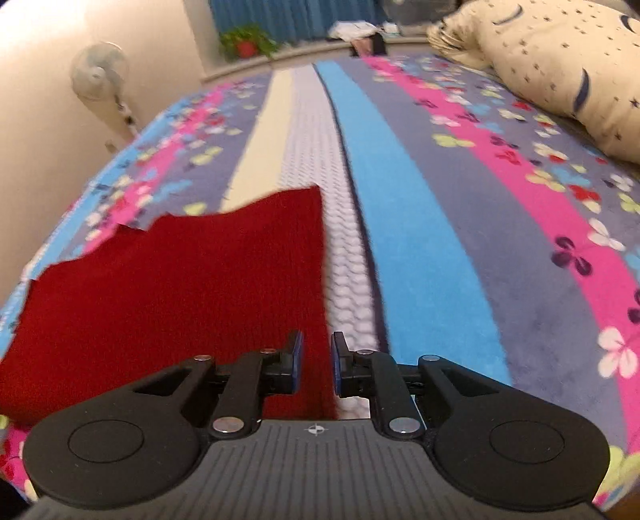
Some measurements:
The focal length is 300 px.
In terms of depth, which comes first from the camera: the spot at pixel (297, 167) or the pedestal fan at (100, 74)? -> the spot at pixel (297, 167)
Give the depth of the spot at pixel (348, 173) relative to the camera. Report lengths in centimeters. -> 45 centimeters
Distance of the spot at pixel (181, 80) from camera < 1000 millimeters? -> no
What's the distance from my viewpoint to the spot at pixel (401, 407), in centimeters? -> 6 centimeters
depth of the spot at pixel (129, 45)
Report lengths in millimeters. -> 1339 millimeters
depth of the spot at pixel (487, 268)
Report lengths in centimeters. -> 28 centimeters
